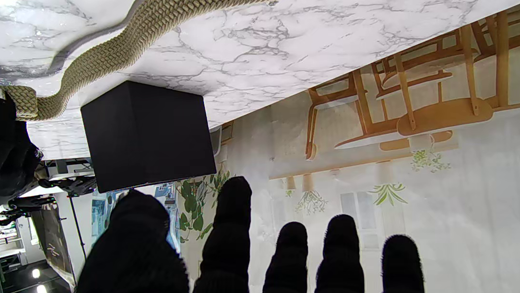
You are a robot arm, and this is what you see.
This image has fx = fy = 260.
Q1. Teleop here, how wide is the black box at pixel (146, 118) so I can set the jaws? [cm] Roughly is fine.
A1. Something like 20 cm.

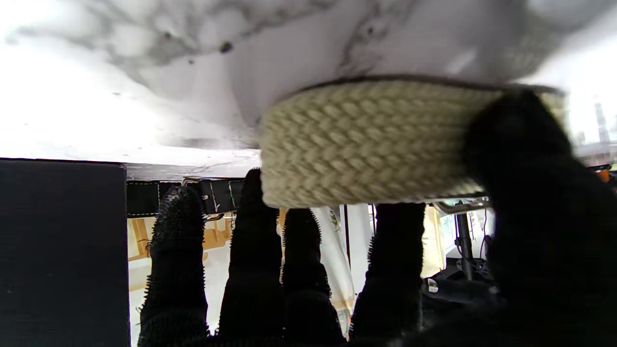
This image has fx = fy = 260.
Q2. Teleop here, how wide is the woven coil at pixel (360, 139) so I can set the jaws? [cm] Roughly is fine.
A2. Something like 3 cm.

